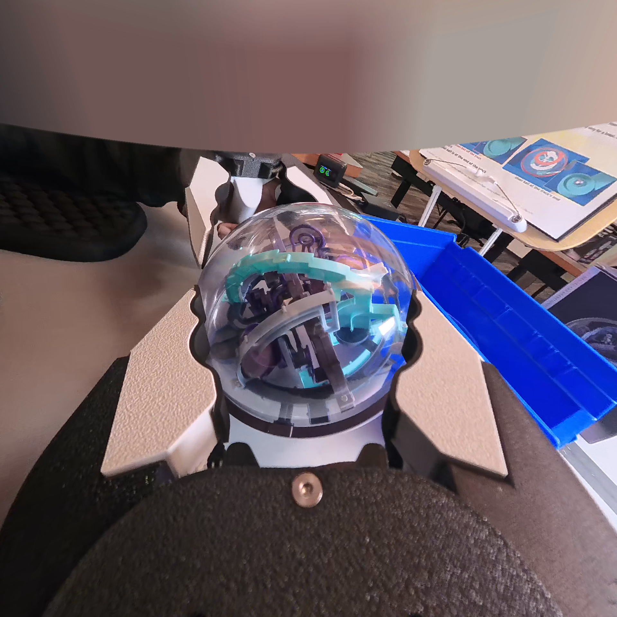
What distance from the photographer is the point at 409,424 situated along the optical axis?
6.7 centimetres

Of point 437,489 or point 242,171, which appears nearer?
point 437,489

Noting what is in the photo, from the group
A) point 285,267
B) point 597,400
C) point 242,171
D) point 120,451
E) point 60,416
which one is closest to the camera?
point 120,451

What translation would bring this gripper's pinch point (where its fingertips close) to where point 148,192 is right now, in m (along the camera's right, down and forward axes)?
(-0.186, -0.121, 0.149)

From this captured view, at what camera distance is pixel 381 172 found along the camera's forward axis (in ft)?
15.649

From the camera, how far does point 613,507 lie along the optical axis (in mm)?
280

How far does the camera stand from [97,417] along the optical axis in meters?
0.066

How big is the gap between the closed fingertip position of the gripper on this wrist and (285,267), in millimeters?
28

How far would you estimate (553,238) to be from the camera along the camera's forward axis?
362mm

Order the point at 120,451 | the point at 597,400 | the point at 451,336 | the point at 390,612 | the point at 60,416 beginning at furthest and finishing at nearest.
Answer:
the point at 597,400, the point at 60,416, the point at 451,336, the point at 120,451, the point at 390,612

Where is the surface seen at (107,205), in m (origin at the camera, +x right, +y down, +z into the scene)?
(-0.231, -0.119, 0.298)

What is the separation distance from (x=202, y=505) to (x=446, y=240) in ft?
1.554

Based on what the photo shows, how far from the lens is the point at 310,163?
2.438 ft

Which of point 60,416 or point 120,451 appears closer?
point 120,451

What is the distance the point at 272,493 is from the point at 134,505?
27 millimetres

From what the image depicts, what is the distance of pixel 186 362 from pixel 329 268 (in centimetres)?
7.5

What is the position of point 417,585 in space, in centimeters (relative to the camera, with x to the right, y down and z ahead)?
(1.6, 4.2, 3.9)

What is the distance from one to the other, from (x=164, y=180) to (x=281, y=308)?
0.267m

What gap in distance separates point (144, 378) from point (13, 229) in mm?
275

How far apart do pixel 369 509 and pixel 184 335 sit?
3.06 inches

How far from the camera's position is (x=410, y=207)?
3.715 meters

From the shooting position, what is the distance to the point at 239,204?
0.241 meters

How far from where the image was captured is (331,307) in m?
0.125

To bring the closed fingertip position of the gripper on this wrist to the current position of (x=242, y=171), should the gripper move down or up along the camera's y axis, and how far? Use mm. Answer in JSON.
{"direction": "up", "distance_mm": 110}

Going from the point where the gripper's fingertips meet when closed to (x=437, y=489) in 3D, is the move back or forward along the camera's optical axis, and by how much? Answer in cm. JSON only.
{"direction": "back", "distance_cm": 10.3}

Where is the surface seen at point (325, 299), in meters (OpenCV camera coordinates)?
(0.008, -0.004, 0.122)

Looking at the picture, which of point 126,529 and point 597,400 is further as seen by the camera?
point 597,400
